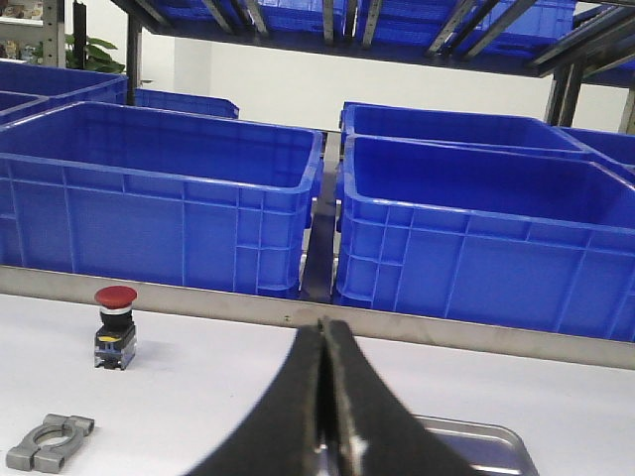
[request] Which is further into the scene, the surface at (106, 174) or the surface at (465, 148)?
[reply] The surface at (465, 148)
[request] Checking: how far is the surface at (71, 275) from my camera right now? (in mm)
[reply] 611 mm
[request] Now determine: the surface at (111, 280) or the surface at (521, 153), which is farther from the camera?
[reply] The surface at (521, 153)
